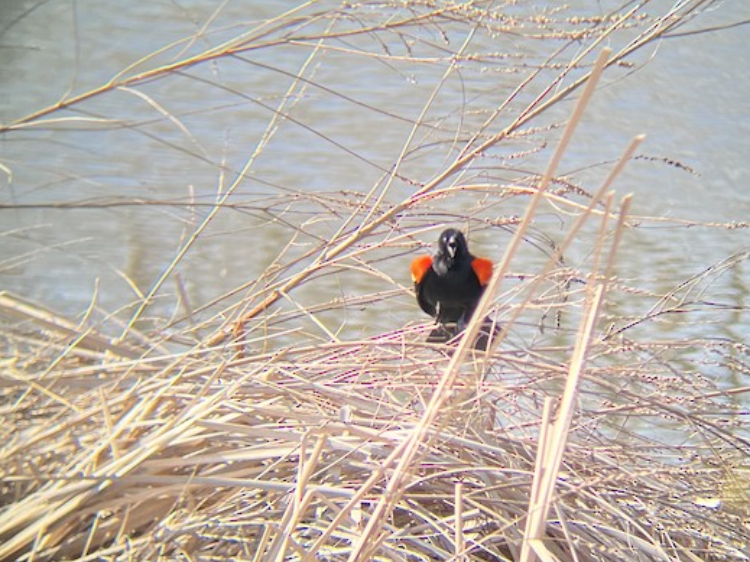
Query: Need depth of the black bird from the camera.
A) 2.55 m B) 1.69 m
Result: B)
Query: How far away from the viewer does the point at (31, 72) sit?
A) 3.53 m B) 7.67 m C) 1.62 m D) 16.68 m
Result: C)
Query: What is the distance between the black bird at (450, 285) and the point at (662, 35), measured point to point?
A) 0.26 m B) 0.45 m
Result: B)
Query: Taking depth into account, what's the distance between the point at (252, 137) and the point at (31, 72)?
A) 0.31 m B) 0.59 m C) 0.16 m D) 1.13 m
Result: A)
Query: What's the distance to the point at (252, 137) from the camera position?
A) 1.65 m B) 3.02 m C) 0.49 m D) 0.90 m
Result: A)
